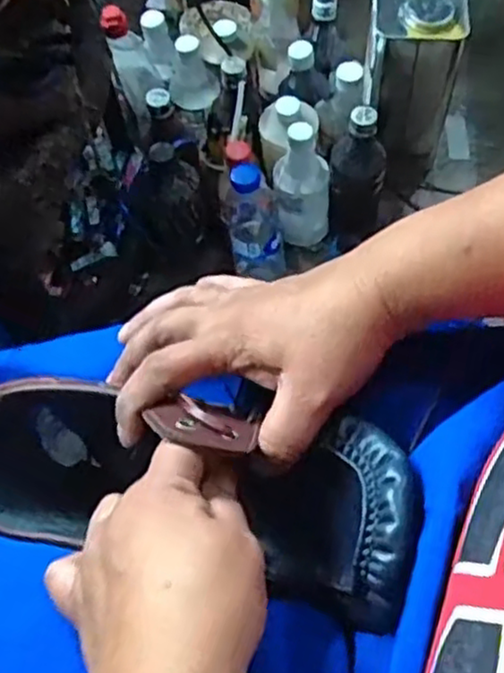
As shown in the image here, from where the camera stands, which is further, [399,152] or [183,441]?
[399,152]

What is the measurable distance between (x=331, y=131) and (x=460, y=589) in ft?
2.416

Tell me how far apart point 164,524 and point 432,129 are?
0.856 meters

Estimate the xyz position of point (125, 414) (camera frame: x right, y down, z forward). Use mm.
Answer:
(-60, 37, 333)

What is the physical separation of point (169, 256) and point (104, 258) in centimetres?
9.6

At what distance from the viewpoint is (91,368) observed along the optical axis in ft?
1.349

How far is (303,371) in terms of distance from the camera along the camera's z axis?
0.318 m

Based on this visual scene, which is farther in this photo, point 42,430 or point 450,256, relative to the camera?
point 42,430

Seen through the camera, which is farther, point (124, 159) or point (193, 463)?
point (124, 159)

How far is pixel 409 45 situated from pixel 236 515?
668 mm

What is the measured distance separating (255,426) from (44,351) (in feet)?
0.533

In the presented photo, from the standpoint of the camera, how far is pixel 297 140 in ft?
2.568

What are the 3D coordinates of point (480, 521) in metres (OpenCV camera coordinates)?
(0.081, 0.065, 0.245)

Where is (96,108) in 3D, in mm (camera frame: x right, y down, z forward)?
(-151, -221, 675)

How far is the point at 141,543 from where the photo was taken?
263 mm

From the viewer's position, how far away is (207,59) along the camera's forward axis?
89.3 centimetres

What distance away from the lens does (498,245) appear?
0.301 m

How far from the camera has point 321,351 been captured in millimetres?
318

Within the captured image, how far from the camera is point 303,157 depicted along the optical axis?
804mm

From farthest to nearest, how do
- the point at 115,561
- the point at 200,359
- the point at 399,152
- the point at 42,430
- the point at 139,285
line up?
the point at 399,152, the point at 139,285, the point at 42,430, the point at 200,359, the point at 115,561

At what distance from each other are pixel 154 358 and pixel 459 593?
0.168 m

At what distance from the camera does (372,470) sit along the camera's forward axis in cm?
31.0

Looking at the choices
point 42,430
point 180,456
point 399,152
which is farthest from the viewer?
point 399,152
